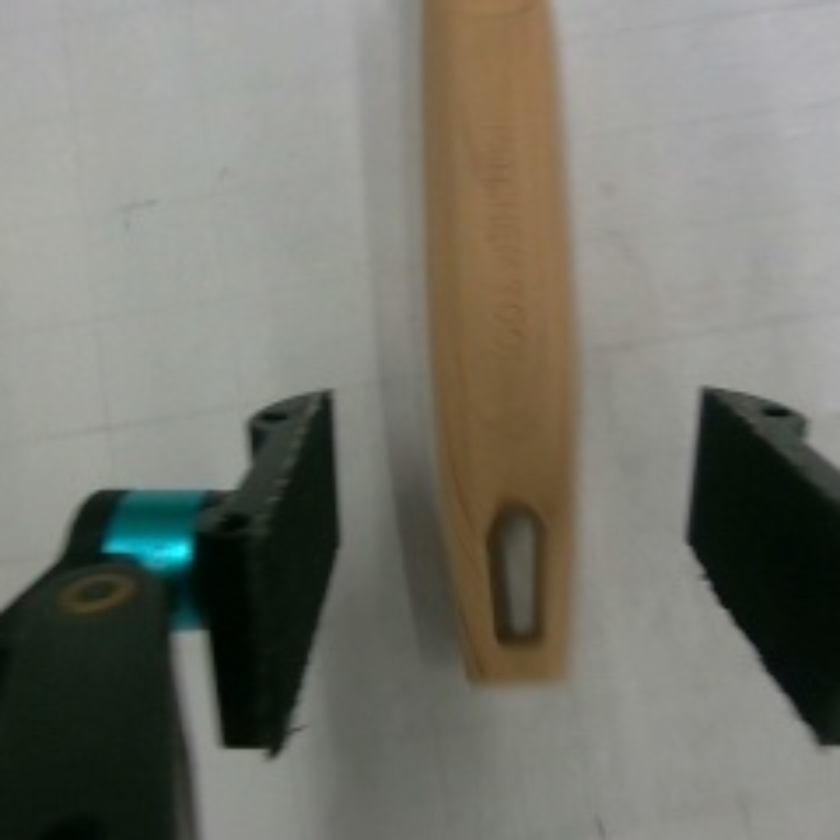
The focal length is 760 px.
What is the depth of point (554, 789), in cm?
12.6
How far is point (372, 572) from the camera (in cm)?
13.0
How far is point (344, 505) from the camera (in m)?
0.132
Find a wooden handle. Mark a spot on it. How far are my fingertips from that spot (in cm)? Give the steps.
Where the fingertips would meet: at (496, 463), depth: about 11.2 cm
Wooden handle: at (502, 316), depth: about 11.8 cm
Ahead = object depth - fingertip depth = 11.8 - 11.2 = 0.6 cm
Right of the fingertips: about 0.1 cm
Down from the fingertips: about -2.2 cm
Straight-line distance = sqrt(ahead^2 + right^2 + down^2) = sqrt(0.6^2 + 0.1^2 + (-2.2)^2) = 2.3 cm
